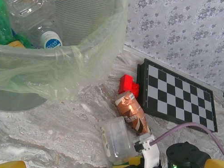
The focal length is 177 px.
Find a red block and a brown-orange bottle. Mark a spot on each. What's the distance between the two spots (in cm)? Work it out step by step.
Red block: at (127, 83), depth ≈ 54.5 cm
Brown-orange bottle: at (133, 115), depth ≈ 48.3 cm
Gap in the image plane ≈ 9.3 cm
Depth gap = 54.5 − 48.3 = 6.2 cm
Distance = √(gap in the image plane² + depth gap²) = √(9.3² + 6.2²) = 11.2 cm
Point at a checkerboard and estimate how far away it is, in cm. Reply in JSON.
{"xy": [177, 99], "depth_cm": 61.6}
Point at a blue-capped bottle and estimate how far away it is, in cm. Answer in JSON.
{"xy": [49, 38], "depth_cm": 26.9}
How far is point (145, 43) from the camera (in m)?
0.645
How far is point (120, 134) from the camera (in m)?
0.455
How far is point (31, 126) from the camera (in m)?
0.405
